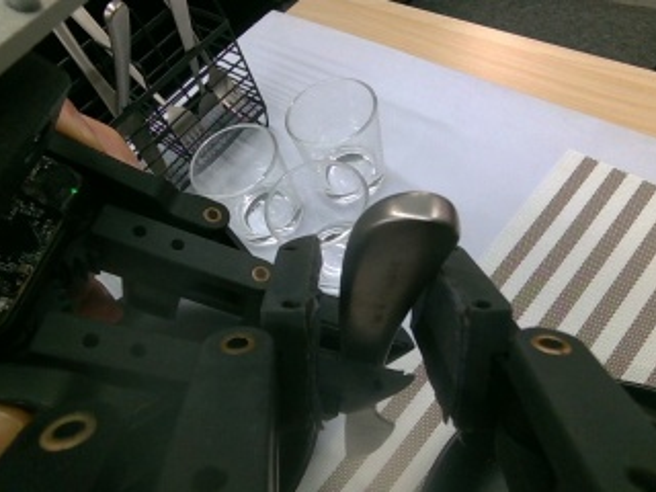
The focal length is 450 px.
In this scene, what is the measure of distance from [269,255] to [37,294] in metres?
0.29

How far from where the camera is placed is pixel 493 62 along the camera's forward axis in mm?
473

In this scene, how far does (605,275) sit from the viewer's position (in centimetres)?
31.2

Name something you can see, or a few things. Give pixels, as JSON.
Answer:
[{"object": "basket", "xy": [191, 93]}]

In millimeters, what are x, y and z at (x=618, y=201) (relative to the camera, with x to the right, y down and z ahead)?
(221, -34, 338)

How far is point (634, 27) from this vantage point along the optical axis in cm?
129.6

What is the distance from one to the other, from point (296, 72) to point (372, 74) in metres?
0.09

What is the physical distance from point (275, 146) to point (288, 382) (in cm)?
28.4

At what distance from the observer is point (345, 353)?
9.7 centimetres

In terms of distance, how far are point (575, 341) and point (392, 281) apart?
0.105 ft

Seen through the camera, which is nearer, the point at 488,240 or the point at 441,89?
the point at 488,240

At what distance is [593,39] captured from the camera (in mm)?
1311

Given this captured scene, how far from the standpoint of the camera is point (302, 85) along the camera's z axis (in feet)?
1.63

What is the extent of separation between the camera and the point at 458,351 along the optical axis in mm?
76

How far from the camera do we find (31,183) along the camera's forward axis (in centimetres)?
10.6

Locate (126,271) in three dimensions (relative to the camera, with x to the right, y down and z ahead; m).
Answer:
(-0.056, 0.007, 0.124)

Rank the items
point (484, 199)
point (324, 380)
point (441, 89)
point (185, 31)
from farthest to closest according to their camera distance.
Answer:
1. point (441, 89)
2. point (484, 199)
3. point (185, 31)
4. point (324, 380)

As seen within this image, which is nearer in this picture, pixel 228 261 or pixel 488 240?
pixel 228 261
